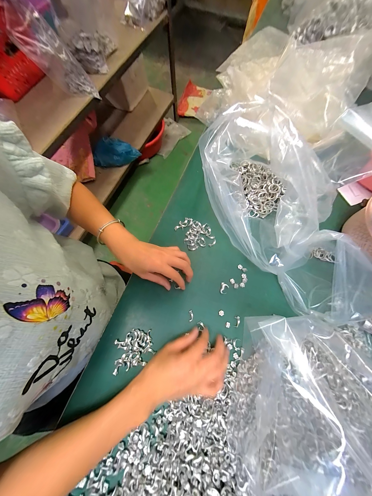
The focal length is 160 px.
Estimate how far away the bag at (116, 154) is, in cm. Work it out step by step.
Edge pixels: (92, 153), (141, 153)
True size: about 29.9 cm
Size in the image = 141 - 92 = 49 px
Depth = focal length * true size / size in the image = 160 * 29.9 / 49 = 97.6 cm
